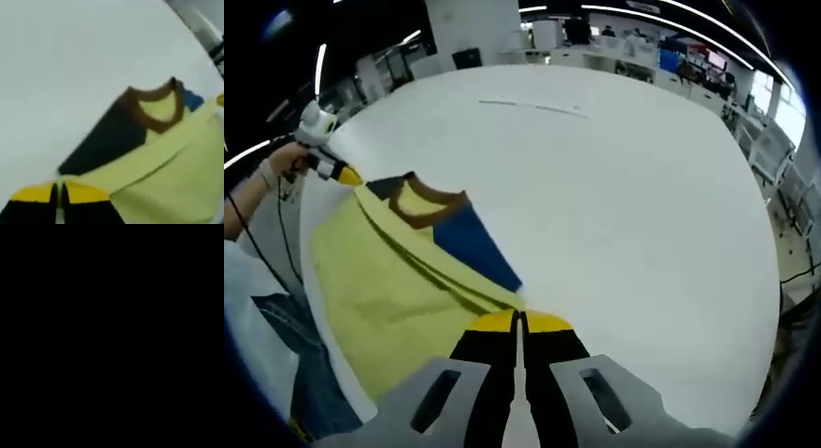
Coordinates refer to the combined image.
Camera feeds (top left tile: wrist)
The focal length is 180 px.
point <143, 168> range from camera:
174 mm.
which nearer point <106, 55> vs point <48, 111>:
Point <48, 111>.
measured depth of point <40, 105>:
145 mm.
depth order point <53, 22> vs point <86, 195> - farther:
Point <53, 22>.
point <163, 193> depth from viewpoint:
183 mm.
